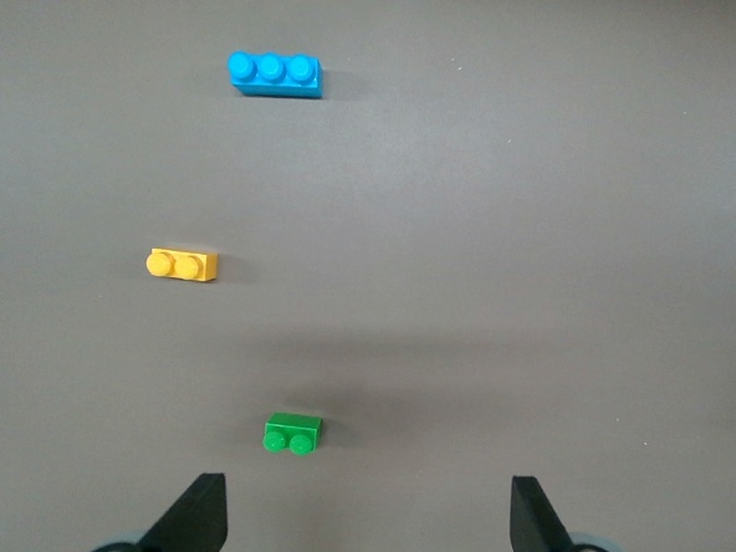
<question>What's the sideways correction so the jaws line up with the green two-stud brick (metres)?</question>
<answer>left 0.119 metres</answer>
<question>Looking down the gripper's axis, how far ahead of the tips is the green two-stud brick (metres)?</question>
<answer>about 0.414 metres</answer>
